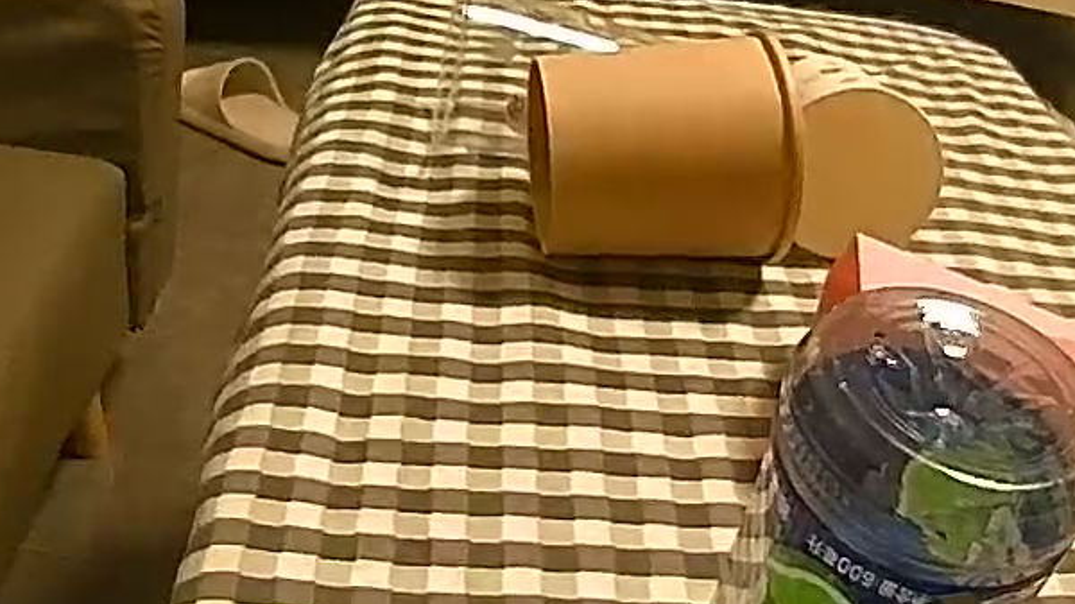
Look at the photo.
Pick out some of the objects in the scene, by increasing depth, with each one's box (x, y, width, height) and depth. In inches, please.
- brown paper cup: [529, 36, 268, 222]; 14.4 in
- brown paper cup: [790, 56, 152, 202]; 15.8 in
- white slipper: [179, 57, 120, 106]; 59.7 in

